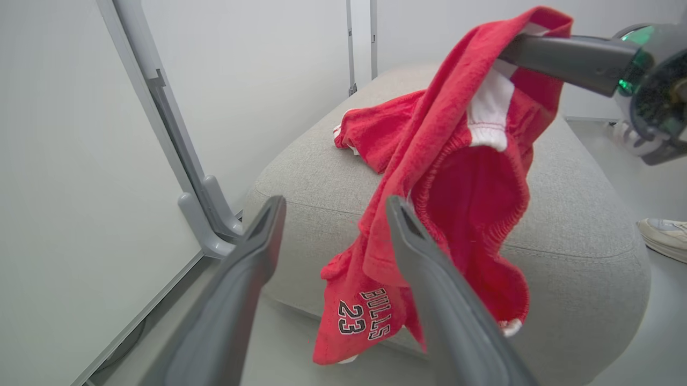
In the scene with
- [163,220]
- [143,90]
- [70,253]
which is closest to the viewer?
[70,253]

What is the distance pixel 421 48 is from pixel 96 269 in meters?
1.48

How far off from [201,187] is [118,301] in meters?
0.29

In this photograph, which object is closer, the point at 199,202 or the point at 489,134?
the point at 489,134

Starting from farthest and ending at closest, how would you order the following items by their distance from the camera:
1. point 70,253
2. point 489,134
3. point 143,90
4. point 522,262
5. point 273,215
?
point 143,90, point 70,253, point 522,262, point 489,134, point 273,215

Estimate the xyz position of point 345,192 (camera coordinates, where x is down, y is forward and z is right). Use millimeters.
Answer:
(11, 365, 4)

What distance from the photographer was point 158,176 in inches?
21.41

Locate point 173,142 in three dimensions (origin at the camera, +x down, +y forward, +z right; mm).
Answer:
(-92, 578, -378)

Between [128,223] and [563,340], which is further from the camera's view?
[128,223]

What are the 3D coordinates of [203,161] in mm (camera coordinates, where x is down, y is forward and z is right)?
(-56, 651, -347)

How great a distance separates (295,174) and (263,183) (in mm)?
60

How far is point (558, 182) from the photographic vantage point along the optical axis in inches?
12.57

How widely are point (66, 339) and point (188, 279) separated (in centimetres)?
28.9

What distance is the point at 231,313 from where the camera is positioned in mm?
63

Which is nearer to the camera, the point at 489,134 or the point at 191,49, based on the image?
the point at 489,134

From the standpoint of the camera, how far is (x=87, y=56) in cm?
40.3

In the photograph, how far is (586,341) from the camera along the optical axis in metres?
0.27

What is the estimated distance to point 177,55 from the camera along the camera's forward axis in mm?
546

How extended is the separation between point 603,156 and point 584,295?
44.25 inches

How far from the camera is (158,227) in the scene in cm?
55.6

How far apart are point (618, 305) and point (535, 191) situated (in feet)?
0.45

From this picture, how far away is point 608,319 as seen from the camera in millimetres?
252

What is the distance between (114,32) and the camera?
43.3 centimetres
